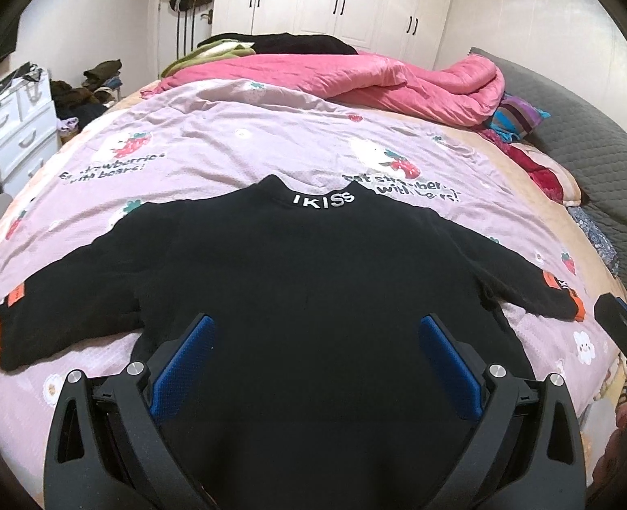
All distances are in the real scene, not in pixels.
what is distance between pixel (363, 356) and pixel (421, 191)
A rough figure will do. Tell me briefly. They're about 33 centimeters apart.
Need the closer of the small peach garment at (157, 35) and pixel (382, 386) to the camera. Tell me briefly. I can't spot any small peach garment.
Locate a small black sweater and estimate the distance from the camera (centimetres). (310, 282), 24 centimeters
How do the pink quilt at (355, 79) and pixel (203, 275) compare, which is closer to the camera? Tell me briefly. The closer one is pixel (203, 275).
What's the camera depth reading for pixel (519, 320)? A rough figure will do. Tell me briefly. About 24 centimeters from the camera.
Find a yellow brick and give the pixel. I can't find the yellow brick in this picture.
